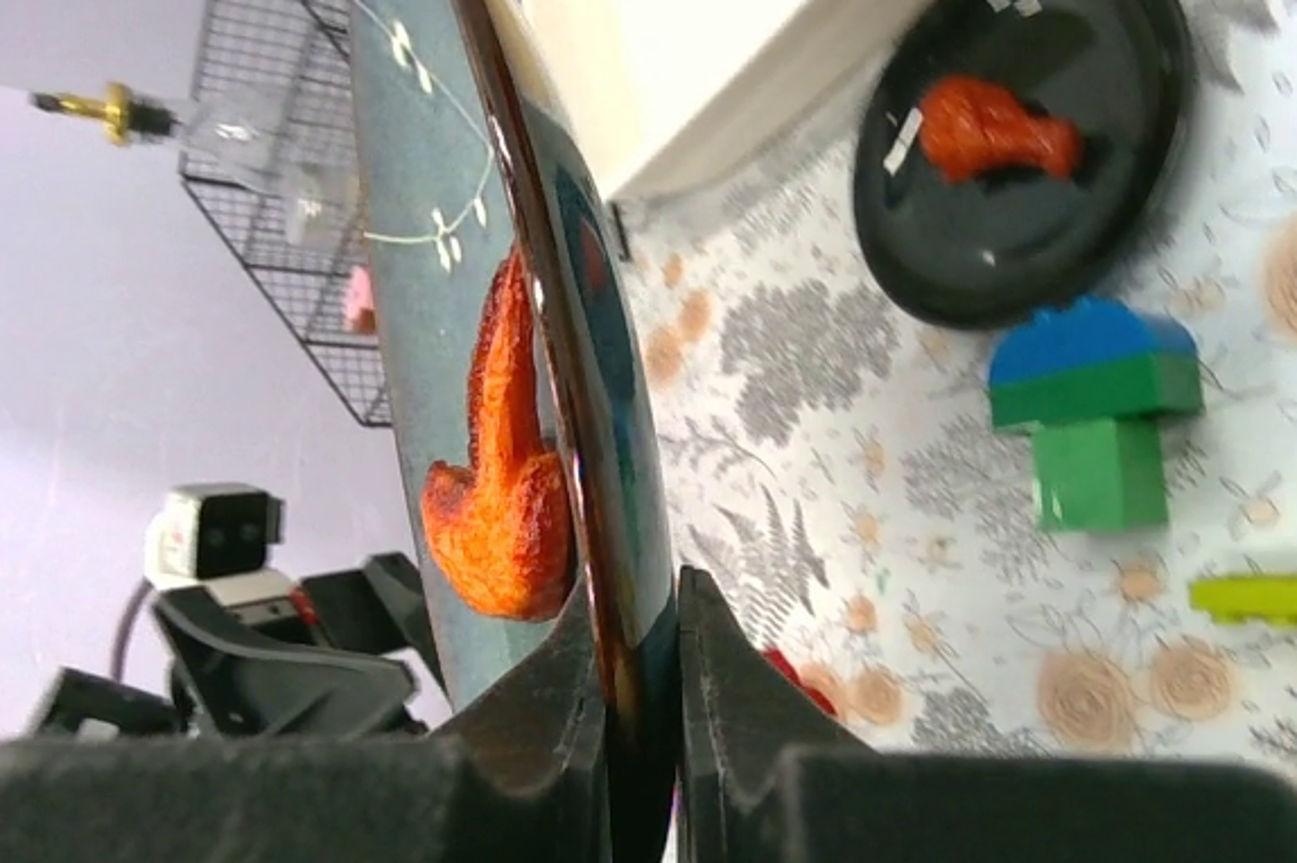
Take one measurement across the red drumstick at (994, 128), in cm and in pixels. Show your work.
Actual span ≈ 6.1 cm
Edges: (918, 128), (1074, 128)
Span in pixels = 1074 - 918 = 156 px
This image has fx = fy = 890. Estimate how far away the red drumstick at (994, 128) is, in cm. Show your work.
Depth = focal length · actual span / span in pixels = 890 · 6.1 / 156 = 34.8 cm
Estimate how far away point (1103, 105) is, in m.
0.327
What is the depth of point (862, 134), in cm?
40.6
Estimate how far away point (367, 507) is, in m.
0.850
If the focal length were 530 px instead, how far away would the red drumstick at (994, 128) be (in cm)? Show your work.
Depth = focal length · actual span / span in pixels = 530 · 6.1 / 156 = 20.7 cm
